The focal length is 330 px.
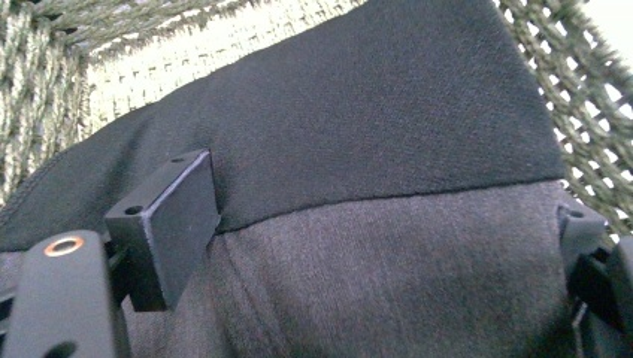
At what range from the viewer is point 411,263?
78 millimetres

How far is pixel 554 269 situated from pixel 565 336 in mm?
13

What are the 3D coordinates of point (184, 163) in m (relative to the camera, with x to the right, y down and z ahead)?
(-0.038, -0.005, 0.093)

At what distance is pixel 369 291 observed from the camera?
78 mm

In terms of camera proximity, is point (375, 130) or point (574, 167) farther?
point (574, 167)

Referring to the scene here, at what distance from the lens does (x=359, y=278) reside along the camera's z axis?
8.0 cm

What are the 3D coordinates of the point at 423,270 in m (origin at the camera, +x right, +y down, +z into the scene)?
(0.025, 0.022, 0.076)

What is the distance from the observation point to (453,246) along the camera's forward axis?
76 millimetres

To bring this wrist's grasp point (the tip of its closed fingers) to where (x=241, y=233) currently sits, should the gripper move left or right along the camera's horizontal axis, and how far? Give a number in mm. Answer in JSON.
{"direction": "left", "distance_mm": 28}

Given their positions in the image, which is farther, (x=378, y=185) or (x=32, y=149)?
(x=32, y=149)

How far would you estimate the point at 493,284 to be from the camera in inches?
2.79

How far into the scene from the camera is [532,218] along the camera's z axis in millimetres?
74

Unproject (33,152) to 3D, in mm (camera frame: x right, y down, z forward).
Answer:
(-146, -14, 166)

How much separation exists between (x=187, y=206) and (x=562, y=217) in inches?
3.53

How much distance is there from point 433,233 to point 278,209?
45 mm

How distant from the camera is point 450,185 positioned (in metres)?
0.08

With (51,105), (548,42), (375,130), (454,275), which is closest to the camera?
(454,275)

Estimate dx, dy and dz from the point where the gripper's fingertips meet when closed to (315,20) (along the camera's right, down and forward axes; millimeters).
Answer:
(-5, -103, 111)

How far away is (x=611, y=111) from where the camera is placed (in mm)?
122

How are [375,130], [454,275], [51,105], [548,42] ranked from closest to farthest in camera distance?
[454,275] → [375,130] → [548,42] → [51,105]

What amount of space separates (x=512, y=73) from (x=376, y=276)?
0.211 ft

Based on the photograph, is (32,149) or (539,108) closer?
(539,108)

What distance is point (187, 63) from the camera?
21.8cm

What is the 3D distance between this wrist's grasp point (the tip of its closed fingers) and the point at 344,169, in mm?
11

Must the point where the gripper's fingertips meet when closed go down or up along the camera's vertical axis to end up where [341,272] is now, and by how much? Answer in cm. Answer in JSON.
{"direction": "down", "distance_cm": 2.8}
